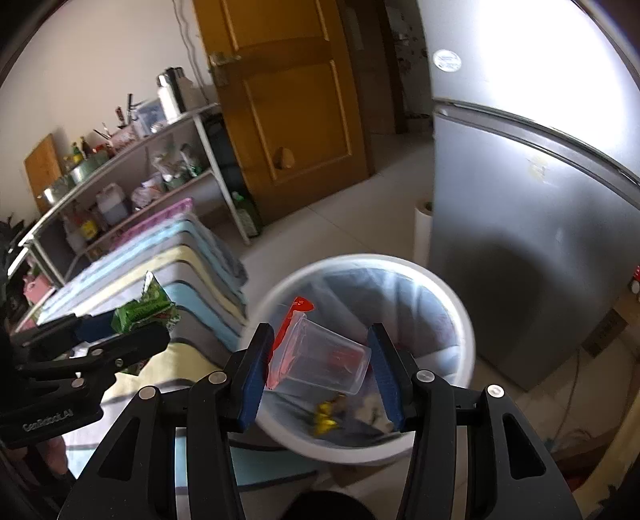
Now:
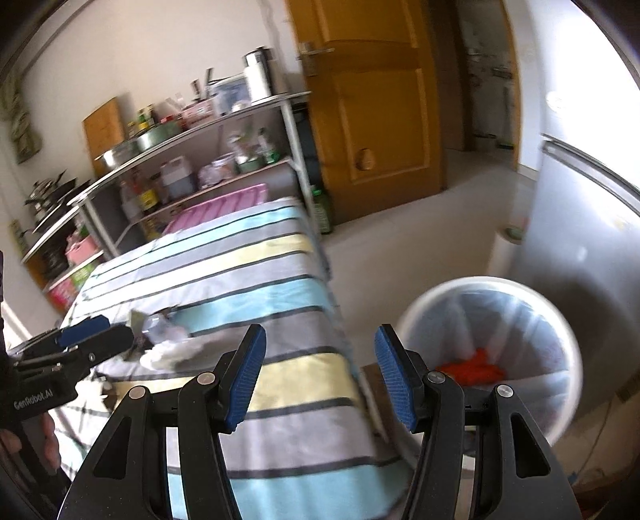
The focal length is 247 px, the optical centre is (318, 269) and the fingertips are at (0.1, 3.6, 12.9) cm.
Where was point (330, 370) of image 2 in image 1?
[176, 357]
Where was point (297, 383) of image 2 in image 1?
[153, 369]
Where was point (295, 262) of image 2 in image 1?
[171, 271]
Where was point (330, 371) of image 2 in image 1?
[175, 358]
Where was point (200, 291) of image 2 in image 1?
[110, 307]
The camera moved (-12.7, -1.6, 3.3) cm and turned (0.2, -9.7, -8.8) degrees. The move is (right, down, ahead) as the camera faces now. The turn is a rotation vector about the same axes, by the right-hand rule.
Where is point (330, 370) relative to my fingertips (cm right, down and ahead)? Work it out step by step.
In image 1: (176, 357)
Lens distortion: too large to triangulate
Depth ≈ 19.4 cm
Right of the camera ≈ 1.0 cm
Down from the camera ≈ 8.4 cm
Offset = (right, down, depth) − fingertips = (1.0, 8.4, 19.4) − (0.1, 3.6, 12.9) = (0.9, 4.8, 6.5) cm
Would the fingertips close on that exact spot? no
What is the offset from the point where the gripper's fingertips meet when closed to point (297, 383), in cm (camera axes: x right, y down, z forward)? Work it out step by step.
In image 1: (153, 369)
Lens distortion: too large to triangulate
Depth ≈ 18.7 cm
Right of the camera ≈ -1.7 cm
Down from the camera ≈ 9.4 cm
Offset = (right, down, depth) − fingertips = (-1.7, 9.4, 18.7) − (0.1, 3.6, 12.9) = (-1.8, 5.8, 5.8) cm
Would the fingertips close on that exact spot? no
